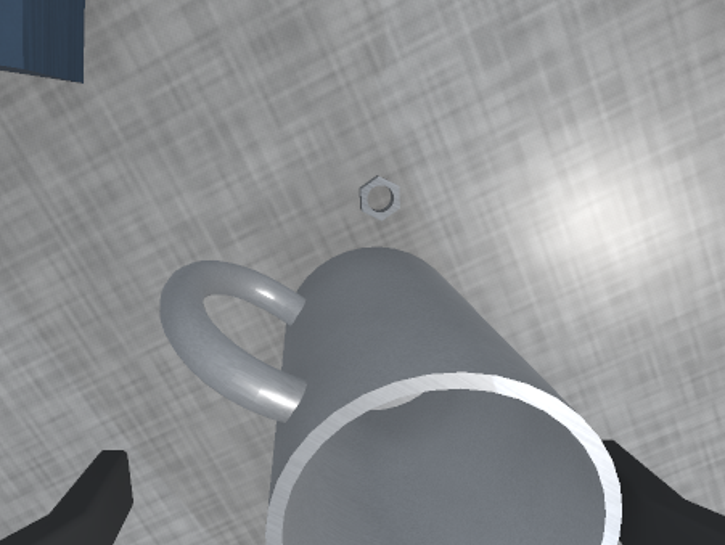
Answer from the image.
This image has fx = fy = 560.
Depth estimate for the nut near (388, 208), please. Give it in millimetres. 194
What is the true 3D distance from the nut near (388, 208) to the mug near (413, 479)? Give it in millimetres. 89
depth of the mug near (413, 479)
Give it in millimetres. 166
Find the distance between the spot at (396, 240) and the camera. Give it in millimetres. 201
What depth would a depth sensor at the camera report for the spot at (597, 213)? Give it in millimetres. 207
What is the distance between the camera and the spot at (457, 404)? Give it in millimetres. 188
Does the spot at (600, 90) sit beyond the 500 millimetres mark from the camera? No
